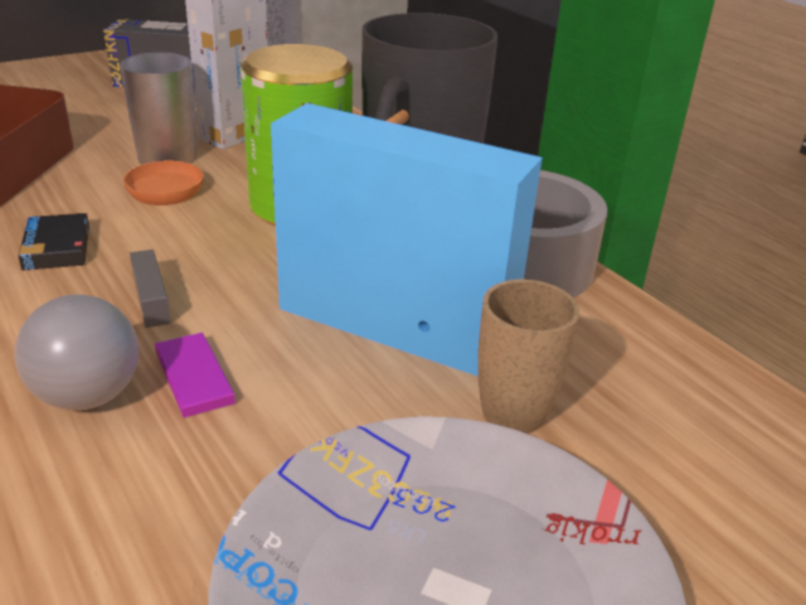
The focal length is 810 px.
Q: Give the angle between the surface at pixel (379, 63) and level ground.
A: Approx. 90 degrees.
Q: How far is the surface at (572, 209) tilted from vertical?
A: Approx. 0 degrees.
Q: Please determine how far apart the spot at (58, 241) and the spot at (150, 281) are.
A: Approx. 9.2 cm.
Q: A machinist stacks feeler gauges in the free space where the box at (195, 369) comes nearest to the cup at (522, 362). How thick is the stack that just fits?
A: Approx. 12.3 cm.
